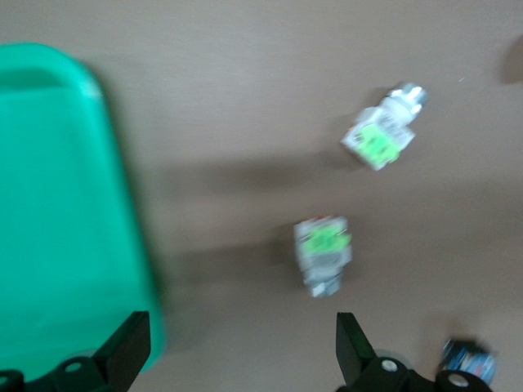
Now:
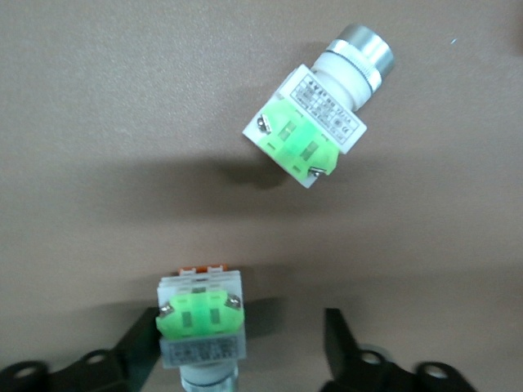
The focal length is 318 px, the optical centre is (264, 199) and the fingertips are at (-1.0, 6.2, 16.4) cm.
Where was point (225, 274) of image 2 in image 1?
[334, 217]
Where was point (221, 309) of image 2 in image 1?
[337, 235]
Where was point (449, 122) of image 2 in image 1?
[461, 127]
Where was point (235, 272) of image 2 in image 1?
[339, 216]
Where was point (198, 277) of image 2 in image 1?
[321, 220]
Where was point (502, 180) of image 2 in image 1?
[494, 159]
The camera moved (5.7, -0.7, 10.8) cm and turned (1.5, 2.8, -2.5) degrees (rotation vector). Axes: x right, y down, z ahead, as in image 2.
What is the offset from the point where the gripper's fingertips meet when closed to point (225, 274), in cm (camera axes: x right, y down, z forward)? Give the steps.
Same point in image 1: (334, 217)
Lens distortion: small
With the camera's turn undone = (334, 217) rotated by (-1.5, -2.8, 2.5) degrees = (317, 228)
Disparity in x = 317 - 225 = 92 px
Pixels from centre = 317 - 264 = 53 px
Depth = (focal length * move right - pixels from centre * move ahead) / disparity = (318 * 5.7 - 53 * 10.8) / 92 = (1812.6 - 572.4) / 92 = 1240.2 / 92 = 13.5 cm
Right of the camera = (x - centre x) * depth / focal length = (225 - 264) * 13.5 / 318 = -1.7 cm
Down from the camera = (y - centre y) * depth / focal length = (274 - 199) * 13.5 / 318 = 3.2 cm
From the fingertips = (right, down, depth) - fingertips = (-1.7, 3.2, 13.5) - (-1.0, 6.2, 16.4) = (-0.7, -3.0, -2.9) cm
If I closed now, would that point be between the fingertips? no
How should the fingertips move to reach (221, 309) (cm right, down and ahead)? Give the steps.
Same point in image 1: (337, 235)
Lens distortion: small
With the camera's turn undone = (337, 235) rotated by (-1.5, -2.8, 2.5) degrees = (319, 246)
Disparity in x = 319 - 221 = 98 px
Pixels from centre = 319 - 264 = 55 px
Depth = (focal length * move right - pixels from centre * move ahead) / disparity = (318 * 5.7 - 55 * 10.8) / 98 = (1812.6 - 594) / 98 = 1218.6 / 98 = 12.4 cm
Right of the camera = (x - centre x) * depth / focal length = (221 - 264) * 12.4 / 318 = -1.7 cm
Down from the camera = (y - centre y) * depth / focal length = (309 - 199) * 12.4 / 318 = 4.3 cm
From the fingertips = (right, down, depth) - fingertips = (-1.7, 4.3, 12.4) - (-1.0, 6.2, 16.4) = (-0.7, -1.9, -4.0) cm
If I closed now, would that point be between the fingertips? no
